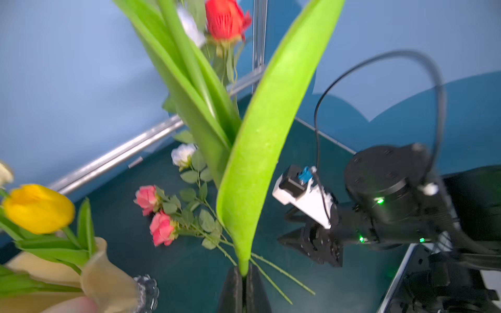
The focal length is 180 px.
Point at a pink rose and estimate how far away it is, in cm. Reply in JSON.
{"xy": [147, 200], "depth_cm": 42.3}
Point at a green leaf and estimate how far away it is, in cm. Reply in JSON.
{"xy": [282, 87], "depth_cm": 5.6}
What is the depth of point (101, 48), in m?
0.382
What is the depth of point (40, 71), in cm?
34.1
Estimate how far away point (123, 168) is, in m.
0.536
